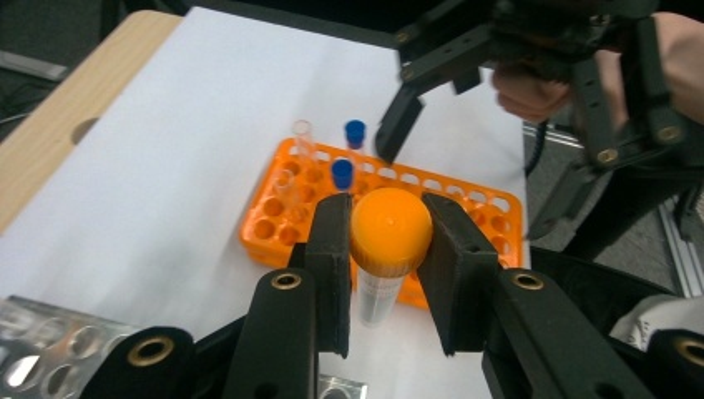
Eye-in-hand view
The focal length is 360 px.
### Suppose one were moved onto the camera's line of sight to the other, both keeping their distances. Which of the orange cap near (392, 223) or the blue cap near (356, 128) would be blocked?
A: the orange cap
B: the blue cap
B

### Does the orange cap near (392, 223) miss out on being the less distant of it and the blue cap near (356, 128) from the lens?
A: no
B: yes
A

